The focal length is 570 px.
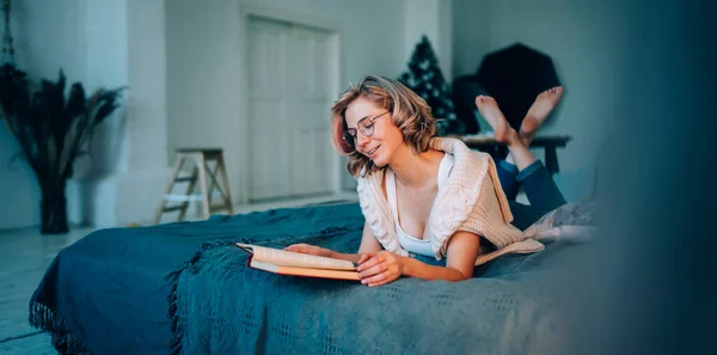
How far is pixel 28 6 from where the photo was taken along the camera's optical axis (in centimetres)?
448

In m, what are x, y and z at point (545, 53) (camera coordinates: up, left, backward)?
(0.18, -0.27, -0.81)

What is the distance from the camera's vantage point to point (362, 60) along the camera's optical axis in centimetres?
688

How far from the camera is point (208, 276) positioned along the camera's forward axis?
52.3 inches

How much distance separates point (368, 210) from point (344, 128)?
0.22 m

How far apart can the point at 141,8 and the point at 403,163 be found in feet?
13.0

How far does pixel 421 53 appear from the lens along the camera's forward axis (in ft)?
22.4

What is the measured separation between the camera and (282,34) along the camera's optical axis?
6.03m

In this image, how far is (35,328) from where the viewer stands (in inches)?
76.0

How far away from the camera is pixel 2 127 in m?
4.37

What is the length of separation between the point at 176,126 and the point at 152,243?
3.74 m

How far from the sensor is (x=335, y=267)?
103cm

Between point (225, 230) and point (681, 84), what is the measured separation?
5.52 feet

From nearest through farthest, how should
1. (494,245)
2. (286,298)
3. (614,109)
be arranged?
(614,109) < (286,298) < (494,245)

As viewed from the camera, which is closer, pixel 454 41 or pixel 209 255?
pixel 209 255

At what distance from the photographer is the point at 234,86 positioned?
5547 mm

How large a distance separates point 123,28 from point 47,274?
10.5 ft

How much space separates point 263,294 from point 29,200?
4.21m

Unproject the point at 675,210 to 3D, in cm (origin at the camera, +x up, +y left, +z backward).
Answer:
(-2, -19, -34)

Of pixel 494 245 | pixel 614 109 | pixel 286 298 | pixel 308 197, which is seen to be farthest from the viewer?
pixel 308 197

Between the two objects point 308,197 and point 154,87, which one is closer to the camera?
point 154,87

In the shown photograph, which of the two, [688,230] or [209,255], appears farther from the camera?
[209,255]

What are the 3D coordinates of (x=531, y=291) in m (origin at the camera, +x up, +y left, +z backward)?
(-0.16, -0.25, -0.83)
